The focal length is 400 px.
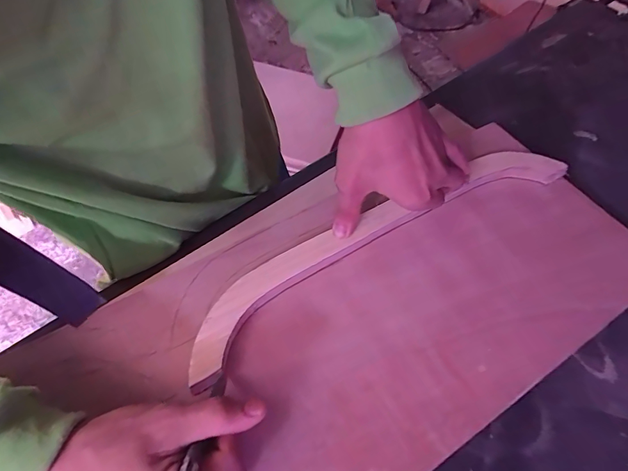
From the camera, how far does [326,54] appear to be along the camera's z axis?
28.1cm

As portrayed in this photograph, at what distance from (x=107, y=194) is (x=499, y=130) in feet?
1.451

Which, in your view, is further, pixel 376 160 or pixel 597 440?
pixel 597 440

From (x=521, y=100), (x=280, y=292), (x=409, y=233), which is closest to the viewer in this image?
(x=280, y=292)

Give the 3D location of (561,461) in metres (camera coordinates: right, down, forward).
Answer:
(0.217, 0.198, 0.359)

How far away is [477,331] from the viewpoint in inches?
13.92

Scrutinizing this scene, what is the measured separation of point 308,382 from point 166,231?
20.3cm

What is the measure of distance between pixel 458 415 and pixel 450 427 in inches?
0.49

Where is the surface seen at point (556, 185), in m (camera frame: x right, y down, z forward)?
(0.265, -0.055, 0.447)

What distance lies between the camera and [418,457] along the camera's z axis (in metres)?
0.296

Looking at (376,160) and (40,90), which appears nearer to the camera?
(40,90)

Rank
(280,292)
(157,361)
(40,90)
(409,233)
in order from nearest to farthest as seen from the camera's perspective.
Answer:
(40,90)
(157,361)
(280,292)
(409,233)

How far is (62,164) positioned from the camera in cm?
28.7

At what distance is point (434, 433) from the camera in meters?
0.305

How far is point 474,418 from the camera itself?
1.036ft

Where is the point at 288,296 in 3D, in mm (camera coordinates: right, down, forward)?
(-23, 54, 351)

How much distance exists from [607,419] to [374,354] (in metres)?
0.229

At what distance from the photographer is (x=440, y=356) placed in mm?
338

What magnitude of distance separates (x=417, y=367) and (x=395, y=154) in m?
0.174

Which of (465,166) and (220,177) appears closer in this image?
(465,166)

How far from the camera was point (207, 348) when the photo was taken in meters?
0.303

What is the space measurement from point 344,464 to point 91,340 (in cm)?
21.7

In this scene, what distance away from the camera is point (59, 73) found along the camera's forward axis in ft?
0.798
